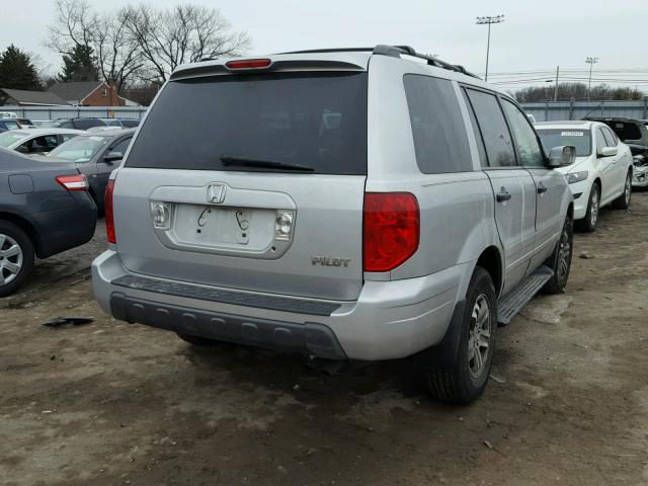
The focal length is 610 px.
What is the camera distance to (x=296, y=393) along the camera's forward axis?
12.0 ft

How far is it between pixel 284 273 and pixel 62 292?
396cm

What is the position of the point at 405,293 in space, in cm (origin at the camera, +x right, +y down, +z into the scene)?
(36, 22, 265)

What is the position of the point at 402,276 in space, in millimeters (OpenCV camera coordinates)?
(346, 150, 2668)

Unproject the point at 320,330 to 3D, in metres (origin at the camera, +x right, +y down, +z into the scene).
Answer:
(-0.02, 0.38, 2.63)

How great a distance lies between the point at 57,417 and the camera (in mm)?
3367

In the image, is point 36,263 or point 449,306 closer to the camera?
point 449,306

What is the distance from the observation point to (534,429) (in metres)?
3.23

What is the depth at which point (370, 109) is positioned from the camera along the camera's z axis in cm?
272

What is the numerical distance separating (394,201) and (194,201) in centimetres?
99

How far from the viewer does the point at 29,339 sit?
460 centimetres

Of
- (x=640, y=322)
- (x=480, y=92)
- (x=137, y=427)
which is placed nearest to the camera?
(x=137, y=427)

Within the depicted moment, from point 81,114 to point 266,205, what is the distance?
4574cm

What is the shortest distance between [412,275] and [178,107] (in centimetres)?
158

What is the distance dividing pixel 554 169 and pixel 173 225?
370cm

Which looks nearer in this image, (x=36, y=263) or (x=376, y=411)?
(x=376, y=411)

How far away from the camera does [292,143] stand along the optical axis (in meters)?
2.84

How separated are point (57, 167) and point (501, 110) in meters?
4.37

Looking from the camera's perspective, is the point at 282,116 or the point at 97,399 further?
the point at 97,399

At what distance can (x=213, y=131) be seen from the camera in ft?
10.1

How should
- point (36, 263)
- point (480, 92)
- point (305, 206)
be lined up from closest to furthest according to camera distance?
1. point (305, 206)
2. point (480, 92)
3. point (36, 263)

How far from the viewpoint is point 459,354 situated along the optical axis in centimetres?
314

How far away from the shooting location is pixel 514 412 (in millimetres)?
3432
